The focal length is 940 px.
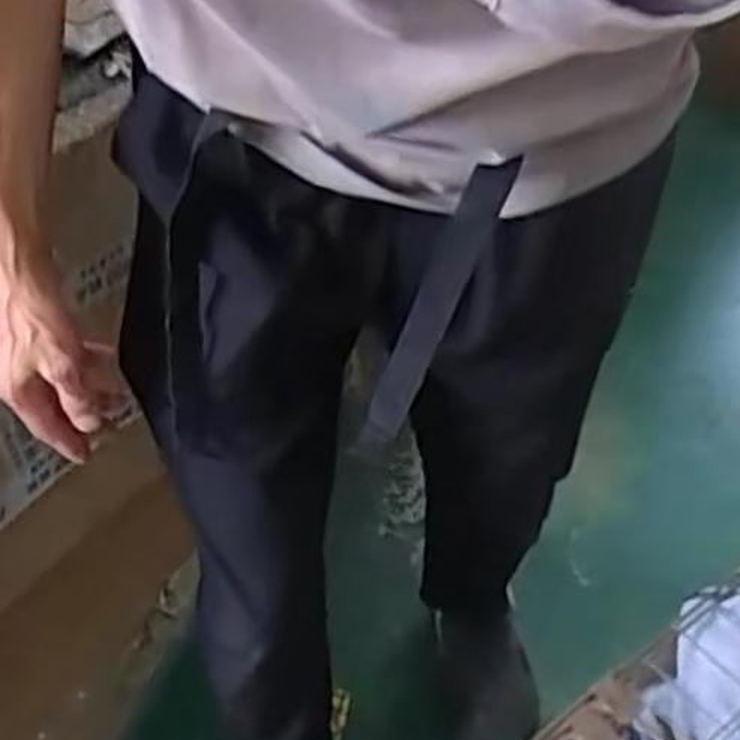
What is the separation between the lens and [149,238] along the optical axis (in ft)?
2.195

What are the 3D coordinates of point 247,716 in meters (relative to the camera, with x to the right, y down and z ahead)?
(-0.111, 0.317, 0.819)

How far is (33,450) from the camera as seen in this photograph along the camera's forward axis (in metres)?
0.874

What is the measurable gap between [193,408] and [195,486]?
67mm

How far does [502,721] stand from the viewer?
116.9cm

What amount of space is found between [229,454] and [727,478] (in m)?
1.311

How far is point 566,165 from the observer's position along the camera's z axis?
56.8 cm

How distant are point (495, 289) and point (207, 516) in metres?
0.253

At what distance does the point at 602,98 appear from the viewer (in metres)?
0.503

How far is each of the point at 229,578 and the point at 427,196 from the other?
0.317 meters

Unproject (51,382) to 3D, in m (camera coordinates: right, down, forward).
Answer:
(-0.208, 0.008, 0.595)

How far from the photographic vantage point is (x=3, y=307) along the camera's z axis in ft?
1.888

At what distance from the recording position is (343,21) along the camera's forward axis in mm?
426

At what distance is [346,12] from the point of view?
0.417 metres

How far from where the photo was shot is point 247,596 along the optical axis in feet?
2.297

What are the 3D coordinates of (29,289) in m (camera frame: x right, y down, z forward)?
(-0.209, -0.049, 0.565)
